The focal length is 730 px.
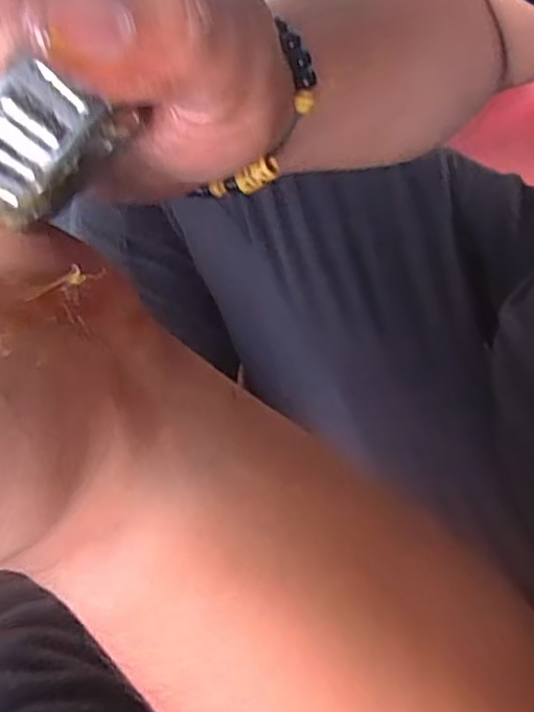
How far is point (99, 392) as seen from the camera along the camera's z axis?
143mm

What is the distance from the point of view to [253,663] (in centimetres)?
16.4

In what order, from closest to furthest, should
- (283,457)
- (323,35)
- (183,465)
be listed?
1. (183,465)
2. (283,457)
3. (323,35)

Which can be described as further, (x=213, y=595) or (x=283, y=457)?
(x=283, y=457)

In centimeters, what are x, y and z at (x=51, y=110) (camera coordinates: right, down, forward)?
(-4.1, -4.7, 12.9)

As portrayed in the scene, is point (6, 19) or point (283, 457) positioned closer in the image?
point (6, 19)

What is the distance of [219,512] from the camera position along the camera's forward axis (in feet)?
0.524

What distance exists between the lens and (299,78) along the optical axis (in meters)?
0.217

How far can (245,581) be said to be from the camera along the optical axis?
0.161m

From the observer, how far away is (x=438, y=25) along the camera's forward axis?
296 millimetres

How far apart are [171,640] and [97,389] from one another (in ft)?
0.174

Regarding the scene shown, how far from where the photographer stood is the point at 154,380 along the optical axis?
158 millimetres

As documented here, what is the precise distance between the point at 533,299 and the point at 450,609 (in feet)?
0.785

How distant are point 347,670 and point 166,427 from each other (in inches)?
2.50

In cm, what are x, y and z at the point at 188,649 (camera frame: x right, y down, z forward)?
(-1.7, 5.7, 16.0)

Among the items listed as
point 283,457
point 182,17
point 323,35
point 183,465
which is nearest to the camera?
point 182,17

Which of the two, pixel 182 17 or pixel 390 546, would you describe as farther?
pixel 390 546

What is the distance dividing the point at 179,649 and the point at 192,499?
2.9cm

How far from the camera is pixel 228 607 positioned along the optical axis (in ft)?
0.525

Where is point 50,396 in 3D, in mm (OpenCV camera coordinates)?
(-40, 7, 133)

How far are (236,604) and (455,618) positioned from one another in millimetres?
64

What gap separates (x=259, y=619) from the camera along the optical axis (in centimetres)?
16.3
